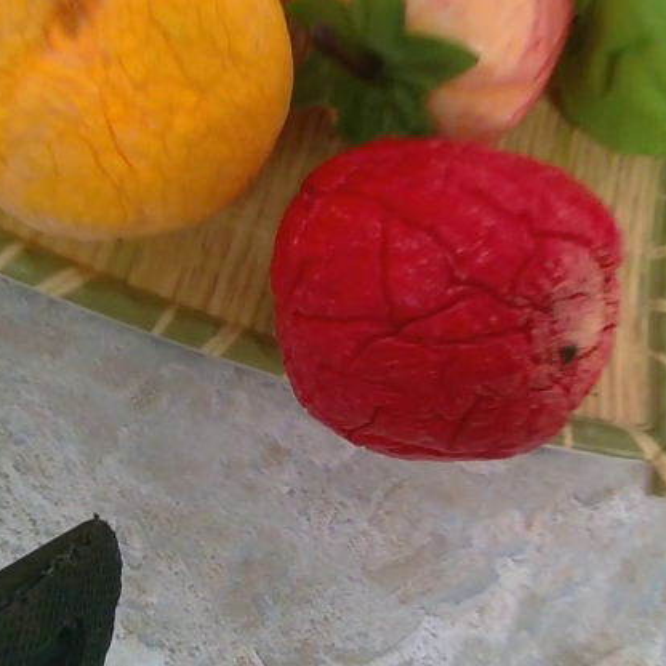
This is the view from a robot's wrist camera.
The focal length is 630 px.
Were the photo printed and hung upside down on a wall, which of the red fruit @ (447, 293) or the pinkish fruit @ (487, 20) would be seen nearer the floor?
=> The pinkish fruit.
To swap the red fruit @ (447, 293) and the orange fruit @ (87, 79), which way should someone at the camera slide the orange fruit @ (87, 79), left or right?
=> Right.
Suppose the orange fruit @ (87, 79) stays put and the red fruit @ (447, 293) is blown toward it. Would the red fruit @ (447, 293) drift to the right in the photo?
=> No.
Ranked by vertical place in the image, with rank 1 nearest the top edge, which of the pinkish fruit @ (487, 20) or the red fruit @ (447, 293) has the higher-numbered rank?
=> The red fruit.
